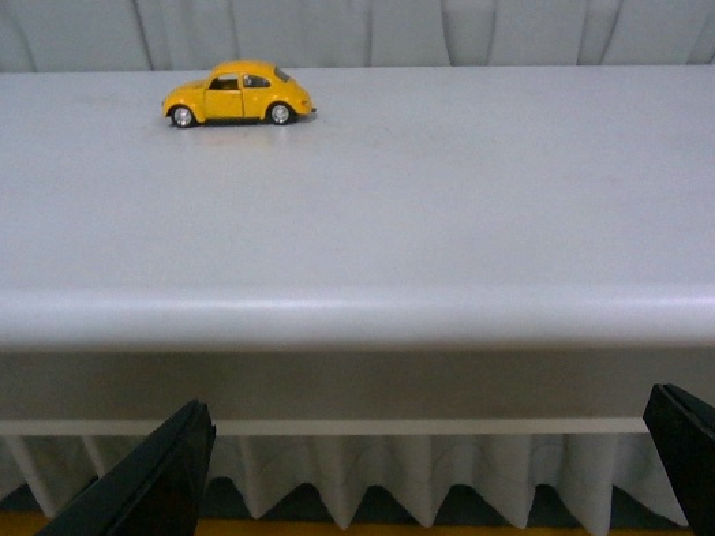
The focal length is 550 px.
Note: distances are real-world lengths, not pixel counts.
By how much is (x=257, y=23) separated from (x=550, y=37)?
12.35 inches

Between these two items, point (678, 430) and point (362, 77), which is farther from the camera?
point (362, 77)

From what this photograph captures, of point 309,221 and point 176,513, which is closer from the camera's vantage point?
point 176,513

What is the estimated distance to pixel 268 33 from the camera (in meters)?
0.586

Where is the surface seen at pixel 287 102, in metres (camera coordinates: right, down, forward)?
(-0.056, -0.132, 0.439)

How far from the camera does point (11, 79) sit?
1.883ft

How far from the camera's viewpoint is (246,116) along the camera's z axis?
0.443m

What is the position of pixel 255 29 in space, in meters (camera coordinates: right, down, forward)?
(-0.108, -0.254, 0.582)

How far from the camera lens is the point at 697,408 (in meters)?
0.086

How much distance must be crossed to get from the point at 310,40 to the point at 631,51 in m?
0.348

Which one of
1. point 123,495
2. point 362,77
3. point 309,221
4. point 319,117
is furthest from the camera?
point 362,77

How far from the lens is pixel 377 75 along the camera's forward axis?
0.575m

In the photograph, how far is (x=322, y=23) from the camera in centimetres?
58.1

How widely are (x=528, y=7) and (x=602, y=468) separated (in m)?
0.657

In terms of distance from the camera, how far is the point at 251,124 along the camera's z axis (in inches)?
17.65

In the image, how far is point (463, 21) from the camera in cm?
58.2

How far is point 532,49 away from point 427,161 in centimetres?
30.0

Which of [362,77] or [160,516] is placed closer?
[160,516]

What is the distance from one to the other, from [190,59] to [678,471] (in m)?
0.626

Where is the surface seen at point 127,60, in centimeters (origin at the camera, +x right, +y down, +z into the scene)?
(-25.6, -23.1, 60.9)

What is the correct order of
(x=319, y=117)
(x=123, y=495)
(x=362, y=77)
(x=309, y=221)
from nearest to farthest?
(x=123, y=495)
(x=309, y=221)
(x=319, y=117)
(x=362, y=77)

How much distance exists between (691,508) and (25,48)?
72.8 centimetres

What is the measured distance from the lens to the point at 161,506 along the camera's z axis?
0.079 metres
